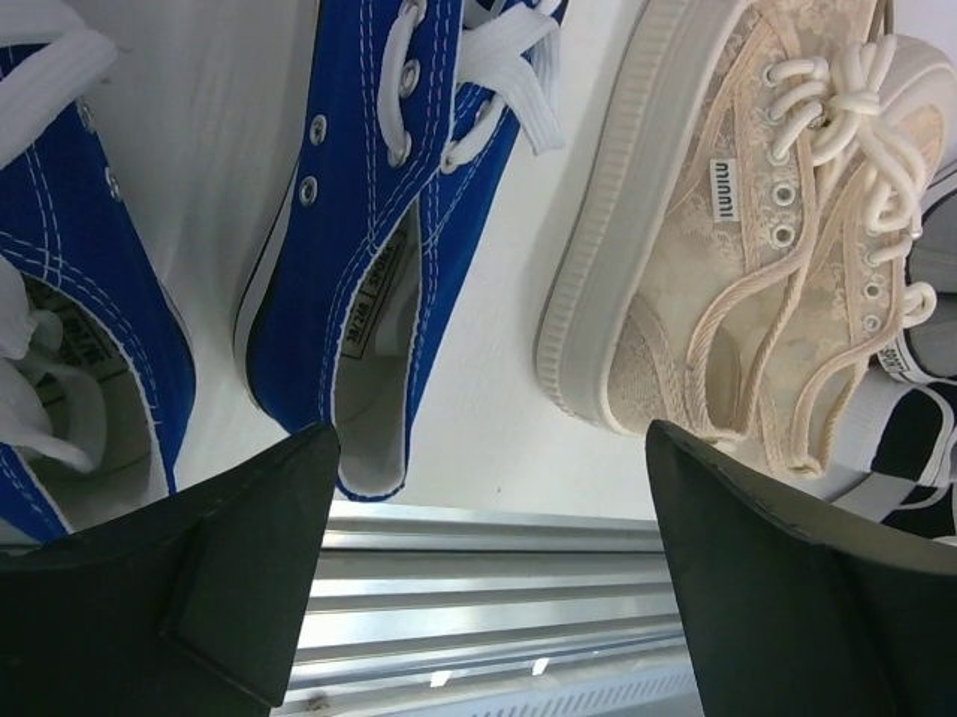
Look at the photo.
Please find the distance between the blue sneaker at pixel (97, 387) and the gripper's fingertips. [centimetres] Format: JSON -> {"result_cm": 11.6}
